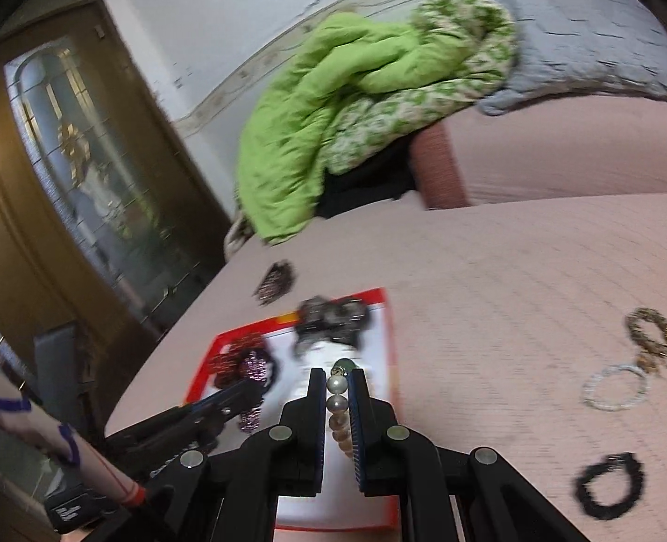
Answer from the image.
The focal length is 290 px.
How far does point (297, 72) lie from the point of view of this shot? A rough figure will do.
24 inches
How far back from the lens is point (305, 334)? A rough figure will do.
12 inches
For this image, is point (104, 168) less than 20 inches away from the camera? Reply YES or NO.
NO
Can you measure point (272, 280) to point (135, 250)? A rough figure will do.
28 inches
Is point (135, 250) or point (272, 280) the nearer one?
point (272, 280)
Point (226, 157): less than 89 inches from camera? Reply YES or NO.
YES
